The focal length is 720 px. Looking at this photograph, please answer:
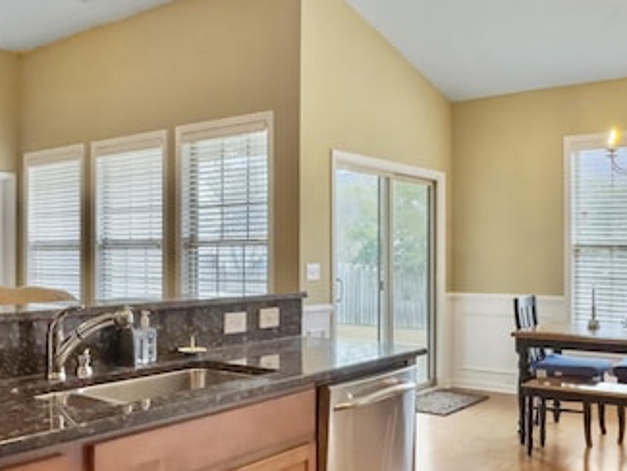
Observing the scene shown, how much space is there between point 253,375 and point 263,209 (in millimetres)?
2915

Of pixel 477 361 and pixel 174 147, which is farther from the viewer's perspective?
pixel 477 361

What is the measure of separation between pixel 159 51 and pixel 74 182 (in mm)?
1494

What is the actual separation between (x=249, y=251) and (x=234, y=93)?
116cm

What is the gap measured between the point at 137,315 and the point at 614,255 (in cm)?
499

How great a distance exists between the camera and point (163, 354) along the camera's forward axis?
2673mm

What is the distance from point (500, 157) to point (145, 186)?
3306mm

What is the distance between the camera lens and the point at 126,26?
614 centimetres

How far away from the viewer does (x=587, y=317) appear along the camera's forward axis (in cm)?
647

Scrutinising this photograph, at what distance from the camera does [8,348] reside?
2.13 meters

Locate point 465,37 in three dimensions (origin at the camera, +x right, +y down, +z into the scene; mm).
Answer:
(1213, -1570, 6005)

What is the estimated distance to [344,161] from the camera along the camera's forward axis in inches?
216

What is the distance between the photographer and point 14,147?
6936 mm

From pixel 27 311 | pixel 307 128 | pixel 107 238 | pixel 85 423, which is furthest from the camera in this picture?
pixel 107 238

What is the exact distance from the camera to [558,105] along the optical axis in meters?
6.66

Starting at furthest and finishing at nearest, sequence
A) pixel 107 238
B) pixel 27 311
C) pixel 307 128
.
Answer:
pixel 107 238 → pixel 307 128 → pixel 27 311

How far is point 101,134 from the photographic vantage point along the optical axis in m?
6.29

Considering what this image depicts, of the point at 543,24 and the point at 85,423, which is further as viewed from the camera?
the point at 543,24

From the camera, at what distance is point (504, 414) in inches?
230

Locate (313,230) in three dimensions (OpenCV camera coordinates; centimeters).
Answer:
(-1, -3, 514)

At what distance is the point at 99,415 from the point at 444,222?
223 inches

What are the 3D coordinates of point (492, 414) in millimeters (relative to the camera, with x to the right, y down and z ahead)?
(1455, 1461, 5850)

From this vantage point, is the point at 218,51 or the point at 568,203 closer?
the point at 218,51
